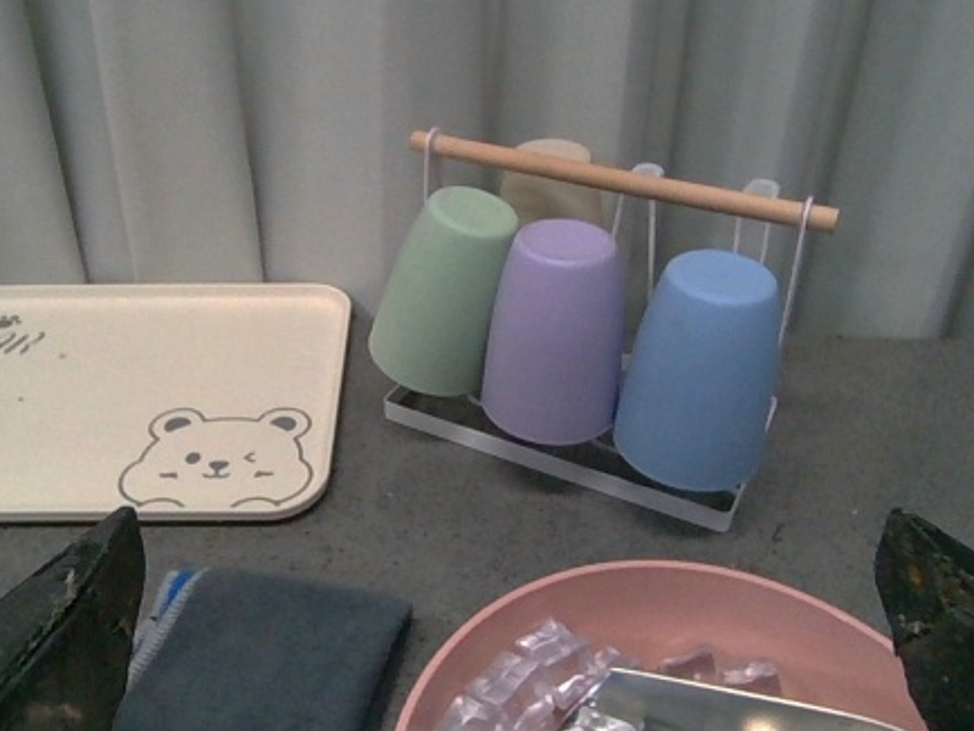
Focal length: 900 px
The gap from the gripper tips to the pink bowl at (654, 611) is around 27.4cm.
